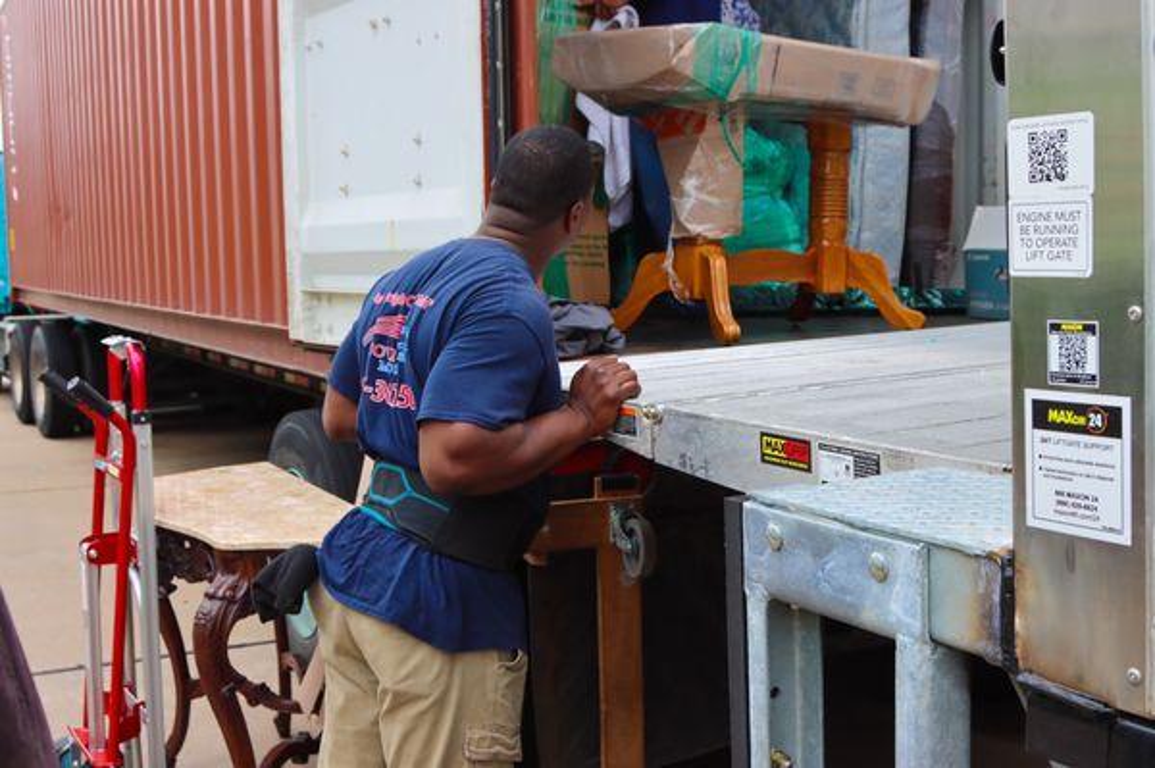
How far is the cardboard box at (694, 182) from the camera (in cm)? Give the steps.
Opposite edges: (696, 109), (696, 239)
Real span ≈ 35.0 cm
Span in the image = 239 - 109 = 130 px
Focal length ≈ 1370 px
Depth = focal length × real span / span in the image = 1370 × 35.0 / 130 = 368.8 cm
